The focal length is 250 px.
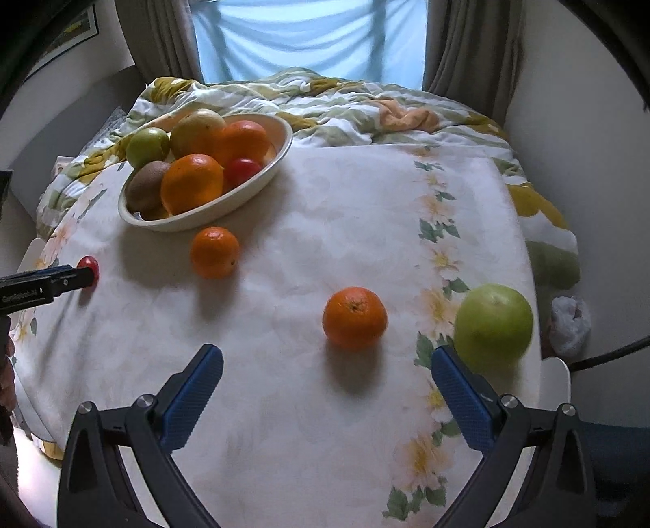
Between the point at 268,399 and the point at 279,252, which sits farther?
the point at 279,252

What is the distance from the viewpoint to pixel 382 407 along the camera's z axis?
0.13 m

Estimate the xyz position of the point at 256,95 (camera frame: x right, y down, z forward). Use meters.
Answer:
(-0.257, -0.673, 0.716)

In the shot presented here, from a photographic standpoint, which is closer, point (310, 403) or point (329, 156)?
point (310, 403)

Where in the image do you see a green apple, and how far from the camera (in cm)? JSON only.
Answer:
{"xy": [494, 325], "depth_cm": 10.6}

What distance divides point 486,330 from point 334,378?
0.09 metres

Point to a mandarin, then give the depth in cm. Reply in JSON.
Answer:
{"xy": [354, 318], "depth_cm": 12.8}

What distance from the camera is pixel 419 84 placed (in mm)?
1012

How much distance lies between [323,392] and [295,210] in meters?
0.14

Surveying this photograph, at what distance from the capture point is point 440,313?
0.15 meters

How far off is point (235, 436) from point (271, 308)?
0.09 meters

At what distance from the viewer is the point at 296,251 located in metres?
0.18

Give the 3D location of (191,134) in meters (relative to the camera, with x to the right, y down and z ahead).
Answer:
(-0.143, -0.153, 0.206)

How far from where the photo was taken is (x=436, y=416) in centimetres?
12.1

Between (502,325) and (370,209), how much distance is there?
140 mm

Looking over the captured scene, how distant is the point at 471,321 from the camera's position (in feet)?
0.38

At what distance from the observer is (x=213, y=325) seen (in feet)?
0.51

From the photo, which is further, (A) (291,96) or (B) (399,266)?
(A) (291,96)

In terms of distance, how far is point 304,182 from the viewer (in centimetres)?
22.6
